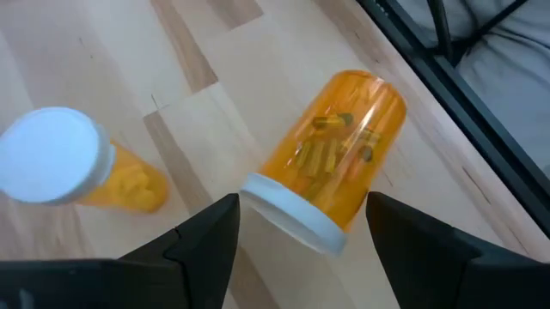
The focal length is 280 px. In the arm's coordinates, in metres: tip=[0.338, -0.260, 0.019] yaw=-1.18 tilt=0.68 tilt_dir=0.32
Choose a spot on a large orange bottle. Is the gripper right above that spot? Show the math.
Large orange bottle: at (331, 162)
Spot straight below the gripper: (303, 205)
Error right in the picture ≈ 0.008 m
Error up in the picture ≈ 0.013 m
Picture right, in the arm's axes = (cos(yaw), sin(yaw)) = (cos(-1.18), sin(-1.18)) = (0.381, -0.925)
Picture up, in the arm's axes = (-sin(yaw), cos(yaw)) = (0.925, 0.381)
Move = error right × picture right + error up × picture up = 0.008 × (0.381, -0.925) + 0.013 × (0.925, 0.381) = (0.015, -0.002) m
New position = tip + move = (0.338, -0.260) + (0.015, -0.002) = (0.353, -0.262) m
Length of the move = √(0.015² + (-0.002)²) = 0.015 m
Lined up (within 0.02 m)? 0.015 < 0.02, so yes
